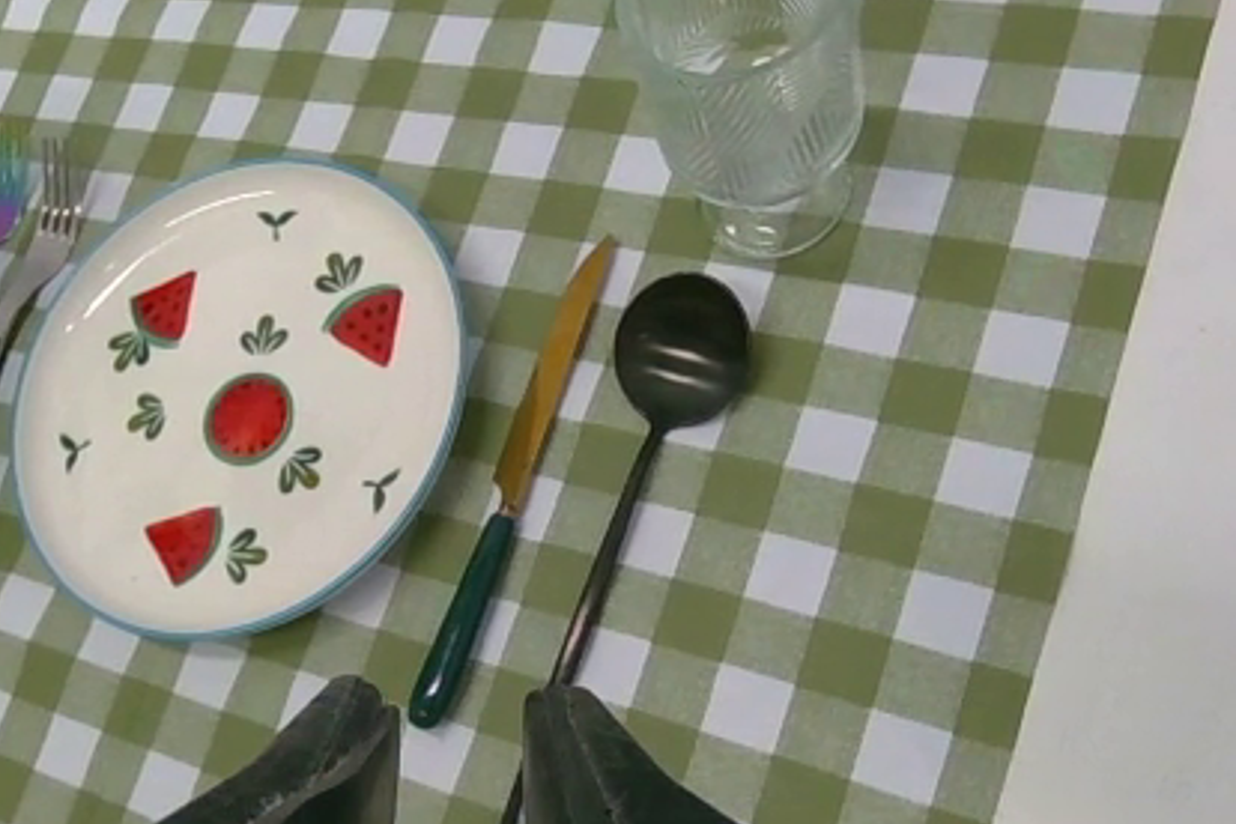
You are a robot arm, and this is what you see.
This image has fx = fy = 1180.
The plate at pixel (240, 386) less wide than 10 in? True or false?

True.

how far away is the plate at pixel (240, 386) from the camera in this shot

48.0 cm.

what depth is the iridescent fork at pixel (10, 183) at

56.6 cm.

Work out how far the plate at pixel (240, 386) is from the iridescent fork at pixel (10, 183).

19.1 cm.

